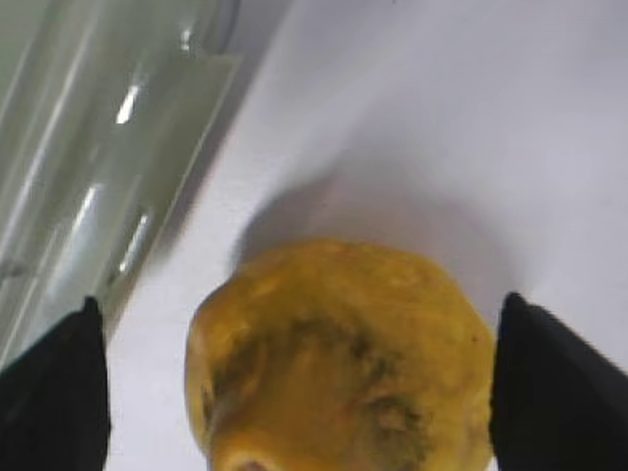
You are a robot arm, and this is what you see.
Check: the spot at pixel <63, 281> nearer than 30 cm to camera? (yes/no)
yes

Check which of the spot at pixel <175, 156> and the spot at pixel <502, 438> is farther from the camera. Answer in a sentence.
Of the spot at pixel <175, 156> and the spot at pixel <502, 438>, the more remote from the camera is the spot at pixel <175, 156>.

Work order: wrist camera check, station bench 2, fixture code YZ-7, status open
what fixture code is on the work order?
The fixture code is YZ-7.

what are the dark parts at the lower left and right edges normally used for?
gripping and picking things up

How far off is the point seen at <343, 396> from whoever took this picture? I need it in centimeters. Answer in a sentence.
The range from the camera to the point seen at <343, 396> is 16.3 cm.

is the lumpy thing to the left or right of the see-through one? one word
Right

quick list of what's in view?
A lumpy yellow-orange object, a clear greenish item with shiny highlights, and two black gripper fingertips over a pale surface.

